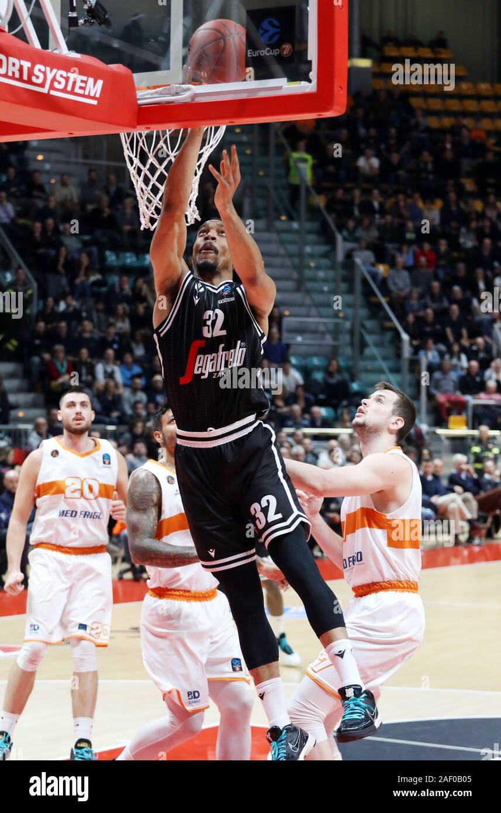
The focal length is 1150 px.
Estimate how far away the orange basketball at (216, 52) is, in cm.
493.8
